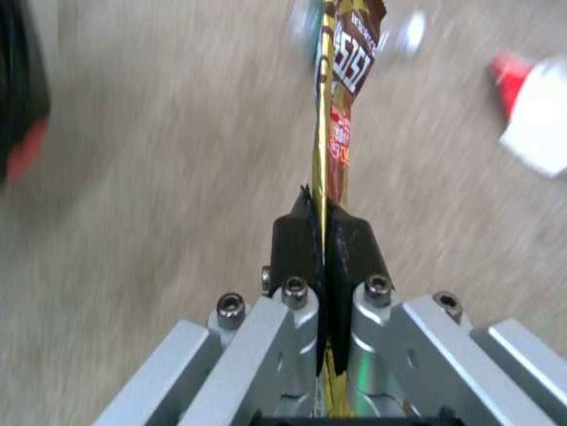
Q: Which is the closer of the two, the spot at 302,222 or the spot at 452,367?
A: the spot at 452,367
Q: At what distance from the camera does the spot at 449,335 appear? Answer in cm.
A: ~7.0 cm
Q: What's the range from the camera to the spot at 281,333? Answer in cm.
A: ~7.7 cm
Q: Give me the depth of the spot at 174,400. Answer in cm.
A: ~6.8 cm
